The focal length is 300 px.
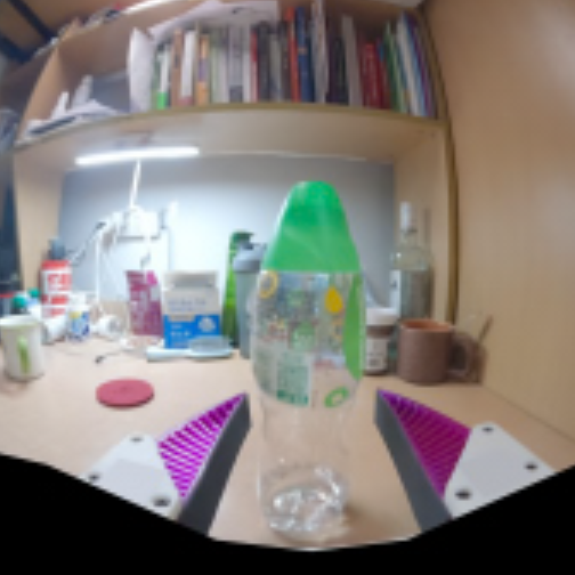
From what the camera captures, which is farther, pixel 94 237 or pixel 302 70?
pixel 94 237

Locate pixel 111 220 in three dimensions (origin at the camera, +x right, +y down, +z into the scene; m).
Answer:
(-0.507, -0.184, 0.731)

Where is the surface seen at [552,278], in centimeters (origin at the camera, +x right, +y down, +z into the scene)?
(32.8, -0.8, 26.1)

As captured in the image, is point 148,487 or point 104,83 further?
point 104,83

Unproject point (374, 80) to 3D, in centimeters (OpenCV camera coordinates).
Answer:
(17.2, -42.9, 49.1)

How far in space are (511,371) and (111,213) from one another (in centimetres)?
104.2

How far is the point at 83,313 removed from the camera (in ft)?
1.812

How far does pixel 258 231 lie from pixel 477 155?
1.947ft

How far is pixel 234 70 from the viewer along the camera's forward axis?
471mm

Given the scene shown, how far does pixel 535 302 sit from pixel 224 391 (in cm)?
45.1

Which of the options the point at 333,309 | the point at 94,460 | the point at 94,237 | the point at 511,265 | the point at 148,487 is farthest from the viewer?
the point at 94,237

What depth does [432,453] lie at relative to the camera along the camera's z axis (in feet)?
0.282

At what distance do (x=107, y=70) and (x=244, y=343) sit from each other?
0.948m

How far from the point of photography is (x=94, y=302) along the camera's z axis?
638mm

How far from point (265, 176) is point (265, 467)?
2.560 ft

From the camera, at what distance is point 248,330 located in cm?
55.5

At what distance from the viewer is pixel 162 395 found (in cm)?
37.7

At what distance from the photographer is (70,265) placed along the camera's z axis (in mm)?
655

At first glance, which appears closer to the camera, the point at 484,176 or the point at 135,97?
the point at 484,176

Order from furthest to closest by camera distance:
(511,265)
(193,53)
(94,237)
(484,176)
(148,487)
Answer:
(94,237)
(193,53)
(484,176)
(511,265)
(148,487)

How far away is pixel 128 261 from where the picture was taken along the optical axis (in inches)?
32.05

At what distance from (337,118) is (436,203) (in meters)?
0.256

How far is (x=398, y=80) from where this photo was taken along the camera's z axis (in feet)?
1.571
